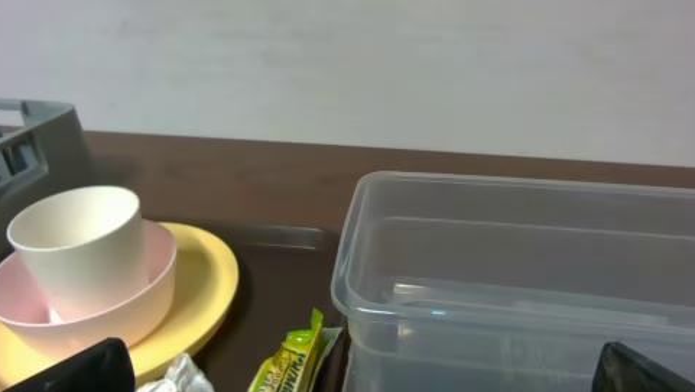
Give me the depth of point 441,151. Use a full sentence. The distance between the lens and point 441,151 is 23.8 inches.
Is point 318,13 more in the foreground than point 45,347? (yes/no) no
Point 448,7 and point 45,347: distance? Use a full sentence. Point 448,7 and point 45,347 sit about 19.2 inches from each other.
How far away does point 236,167 sit from the point where this was shot? Use a full sentence. From the viewpoint of this photo, point 236,167 is 22.7 inches away.
